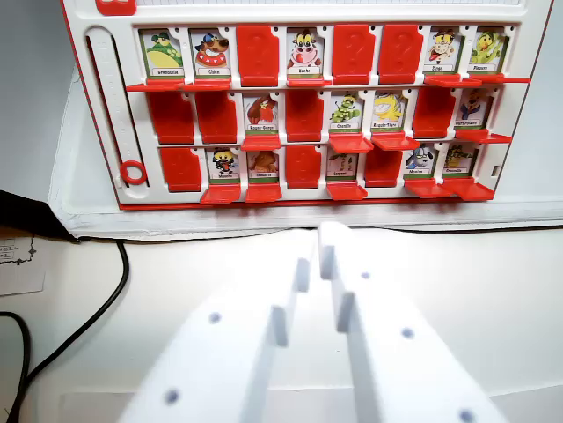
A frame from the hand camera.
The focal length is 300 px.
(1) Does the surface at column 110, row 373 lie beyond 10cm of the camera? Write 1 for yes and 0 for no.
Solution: 1
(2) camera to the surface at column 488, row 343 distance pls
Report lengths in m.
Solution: Depth: 0.243m.
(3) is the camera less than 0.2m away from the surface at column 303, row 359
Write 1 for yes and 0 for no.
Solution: 0
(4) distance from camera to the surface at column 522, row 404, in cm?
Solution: Depth: 22.9cm.
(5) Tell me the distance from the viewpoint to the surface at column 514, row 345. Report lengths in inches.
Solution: Looks like 9.6in.
